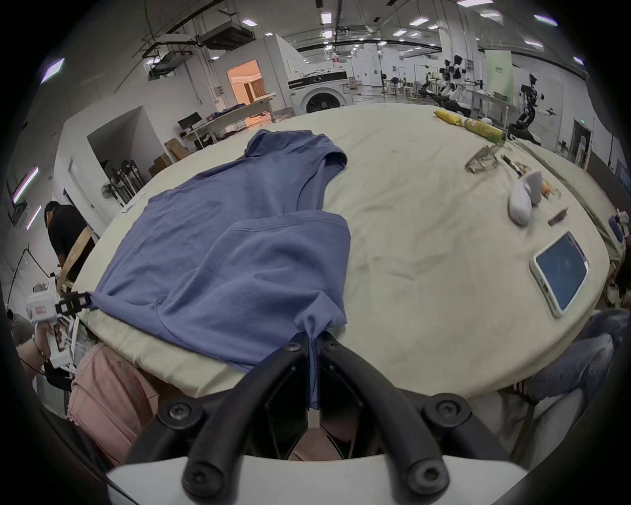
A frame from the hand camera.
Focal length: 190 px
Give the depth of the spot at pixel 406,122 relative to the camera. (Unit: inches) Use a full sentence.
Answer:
Looking through the camera, the spot at pixel 406,122 is about 17 inches away.
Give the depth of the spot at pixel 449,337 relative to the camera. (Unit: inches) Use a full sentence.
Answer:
Looking through the camera, the spot at pixel 449,337 is about 4 inches away.
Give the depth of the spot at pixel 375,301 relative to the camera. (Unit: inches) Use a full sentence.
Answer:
Looking through the camera, the spot at pixel 375,301 is about 6 inches away.
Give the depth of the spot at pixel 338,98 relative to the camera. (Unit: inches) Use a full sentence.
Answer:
Looking through the camera, the spot at pixel 338,98 is about 56 inches away.
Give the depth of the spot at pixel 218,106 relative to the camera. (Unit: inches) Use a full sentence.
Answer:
Looking through the camera, the spot at pixel 218,106 is about 173 inches away.
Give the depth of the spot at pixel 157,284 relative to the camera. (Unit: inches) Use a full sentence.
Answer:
Looking through the camera, the spot at pixel 157,284 is about 6 inches away.
